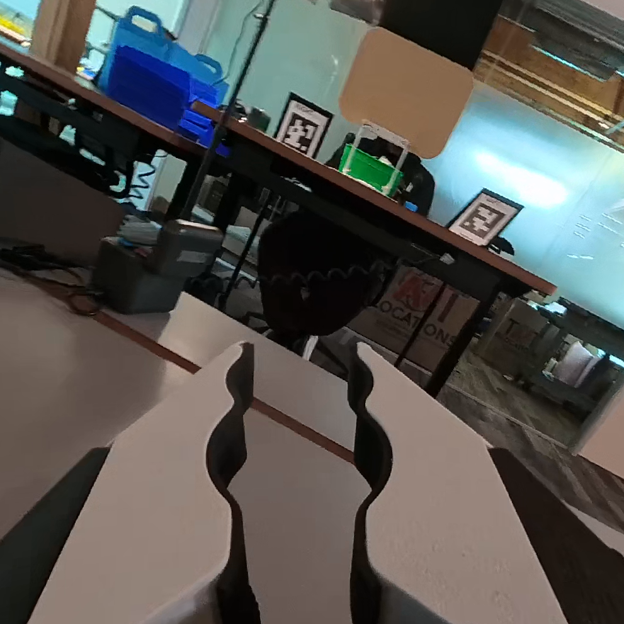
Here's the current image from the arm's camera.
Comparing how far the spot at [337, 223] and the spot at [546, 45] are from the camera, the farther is the spot at [546, 45].
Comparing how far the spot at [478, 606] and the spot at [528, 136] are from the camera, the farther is the spot at [528, 136].
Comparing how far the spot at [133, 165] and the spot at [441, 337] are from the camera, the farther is the spot at [441, 337].
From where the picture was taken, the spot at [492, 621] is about 0.2 ft away.
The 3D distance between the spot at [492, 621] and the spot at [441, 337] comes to 13.1 ft.
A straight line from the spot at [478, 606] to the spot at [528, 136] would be 13.0 ft long.
